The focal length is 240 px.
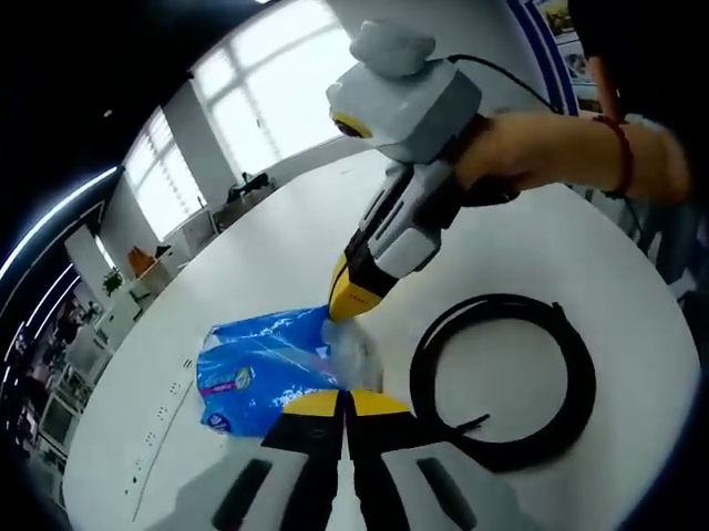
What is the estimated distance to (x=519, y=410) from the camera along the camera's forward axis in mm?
101

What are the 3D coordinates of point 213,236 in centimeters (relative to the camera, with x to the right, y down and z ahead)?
(-141.1, -45.4, 209.2)

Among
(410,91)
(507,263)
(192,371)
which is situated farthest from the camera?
(192,371)

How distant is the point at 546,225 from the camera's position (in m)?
0.215

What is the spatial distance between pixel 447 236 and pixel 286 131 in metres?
2.334

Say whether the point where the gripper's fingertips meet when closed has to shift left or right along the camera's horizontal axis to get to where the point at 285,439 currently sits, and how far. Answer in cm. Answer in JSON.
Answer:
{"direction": "left", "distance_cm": 2.0}

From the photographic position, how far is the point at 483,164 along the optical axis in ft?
0.320

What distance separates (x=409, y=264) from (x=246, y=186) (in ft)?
7.364

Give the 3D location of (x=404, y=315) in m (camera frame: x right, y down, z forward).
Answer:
(0.048, 0.032, 0.204)

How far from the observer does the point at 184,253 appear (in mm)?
2407

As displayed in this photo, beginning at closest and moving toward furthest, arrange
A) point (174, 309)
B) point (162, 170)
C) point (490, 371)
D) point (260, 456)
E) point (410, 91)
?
1. point (260, 456)
2. point (410, 91)
3. point (490, 371)
4. point (174, 309)
5. point (162, 170)

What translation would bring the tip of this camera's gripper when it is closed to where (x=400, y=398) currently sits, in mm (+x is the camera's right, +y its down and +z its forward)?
(37, 31, 21)

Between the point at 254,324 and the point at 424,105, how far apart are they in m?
0.181

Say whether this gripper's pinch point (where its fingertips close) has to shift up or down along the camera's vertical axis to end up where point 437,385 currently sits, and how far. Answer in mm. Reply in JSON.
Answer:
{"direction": "down", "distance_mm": 22}

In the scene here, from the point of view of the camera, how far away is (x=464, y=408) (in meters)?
0.120

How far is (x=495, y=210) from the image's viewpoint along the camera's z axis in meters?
0.281

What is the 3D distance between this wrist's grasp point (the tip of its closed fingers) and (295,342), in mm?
47

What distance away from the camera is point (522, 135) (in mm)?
80

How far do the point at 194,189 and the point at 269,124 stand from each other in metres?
1.468

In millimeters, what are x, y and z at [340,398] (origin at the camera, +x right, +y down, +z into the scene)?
(-5, 58, 104)

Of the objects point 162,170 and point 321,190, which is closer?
point 321,190

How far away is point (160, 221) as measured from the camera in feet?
9.577

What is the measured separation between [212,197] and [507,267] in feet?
10.312

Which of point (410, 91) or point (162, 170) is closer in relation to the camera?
point (410, 91)

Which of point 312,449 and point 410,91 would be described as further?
point 410,91

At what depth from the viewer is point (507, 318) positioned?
156 millimetres

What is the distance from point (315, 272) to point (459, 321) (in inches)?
8.23
